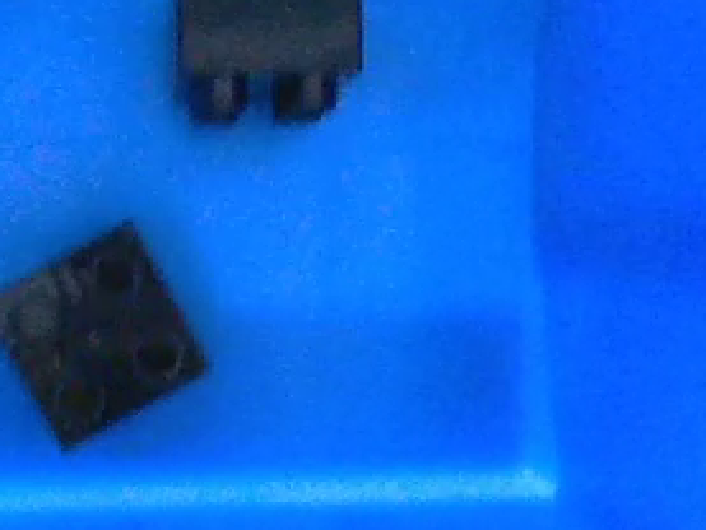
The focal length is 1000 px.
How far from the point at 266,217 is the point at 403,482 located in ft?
0.201

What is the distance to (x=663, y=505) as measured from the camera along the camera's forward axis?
16.8 centimetres

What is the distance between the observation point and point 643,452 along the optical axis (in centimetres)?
17.6

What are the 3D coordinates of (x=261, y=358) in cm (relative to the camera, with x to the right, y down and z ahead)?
(-1.9, 1.9, 20.3)

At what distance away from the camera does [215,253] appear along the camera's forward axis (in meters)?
0.201

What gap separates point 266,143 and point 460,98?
0.041 meters

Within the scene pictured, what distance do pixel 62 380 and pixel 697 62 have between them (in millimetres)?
117

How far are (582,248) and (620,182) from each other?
0.018 metres

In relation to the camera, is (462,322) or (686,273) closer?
(686,273)

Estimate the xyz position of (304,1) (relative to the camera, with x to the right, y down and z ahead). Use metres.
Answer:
(-0.009, -0.044, 0.174)

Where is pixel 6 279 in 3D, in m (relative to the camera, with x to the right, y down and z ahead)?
(-0.068, 0.003, 0.190)

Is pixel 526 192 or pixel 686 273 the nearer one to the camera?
pixel 686 273

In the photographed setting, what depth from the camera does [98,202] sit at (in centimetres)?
19.6

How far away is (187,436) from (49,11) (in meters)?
0.088

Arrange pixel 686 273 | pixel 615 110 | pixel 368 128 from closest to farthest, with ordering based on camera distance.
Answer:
1. pixel 686 273
2. pixel 615 110
3. pixel 368 128

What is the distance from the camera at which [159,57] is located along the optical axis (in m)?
0.199

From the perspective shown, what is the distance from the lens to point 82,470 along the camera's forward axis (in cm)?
19.4

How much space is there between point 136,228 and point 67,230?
1.4 cm

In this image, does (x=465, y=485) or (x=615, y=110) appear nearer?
(x=615, y=110)

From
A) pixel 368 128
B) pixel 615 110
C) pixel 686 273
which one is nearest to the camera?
pixel 686 273

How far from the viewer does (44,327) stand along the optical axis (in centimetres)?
17.6

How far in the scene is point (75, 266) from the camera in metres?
0.176

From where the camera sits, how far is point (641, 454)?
176 millimetres
